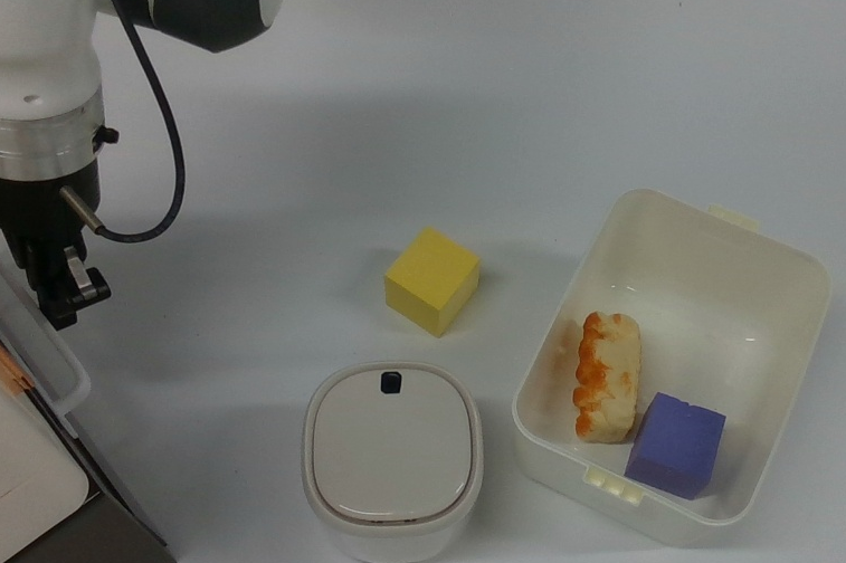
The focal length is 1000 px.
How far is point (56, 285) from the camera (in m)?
0.72
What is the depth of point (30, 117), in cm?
55.9
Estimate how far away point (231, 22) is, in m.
0.59
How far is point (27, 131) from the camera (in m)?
0.56
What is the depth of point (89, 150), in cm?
60.4
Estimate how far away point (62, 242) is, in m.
0.65
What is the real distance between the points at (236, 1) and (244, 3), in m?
0.005
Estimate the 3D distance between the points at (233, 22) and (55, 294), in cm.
25.0
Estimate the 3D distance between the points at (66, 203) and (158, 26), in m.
0.12
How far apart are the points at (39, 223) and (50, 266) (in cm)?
4.9
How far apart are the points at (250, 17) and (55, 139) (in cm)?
13.4
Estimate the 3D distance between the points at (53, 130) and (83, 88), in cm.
2.9
